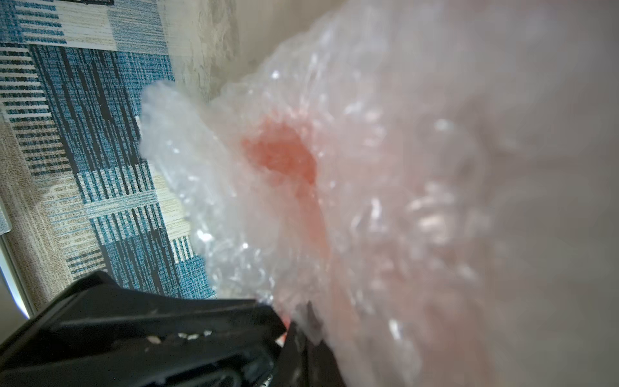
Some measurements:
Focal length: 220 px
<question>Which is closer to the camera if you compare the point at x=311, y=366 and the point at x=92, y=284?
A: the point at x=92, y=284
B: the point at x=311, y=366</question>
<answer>B</answer>
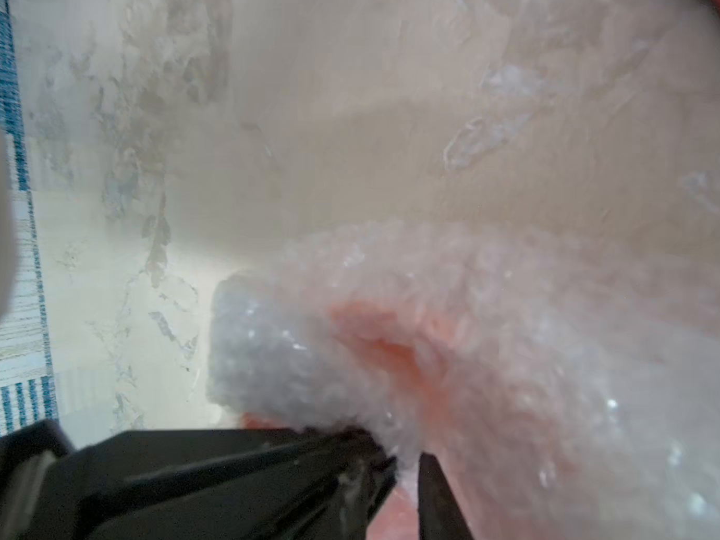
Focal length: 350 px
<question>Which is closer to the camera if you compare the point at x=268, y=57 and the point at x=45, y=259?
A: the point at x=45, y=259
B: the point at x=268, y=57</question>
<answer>B</answer>
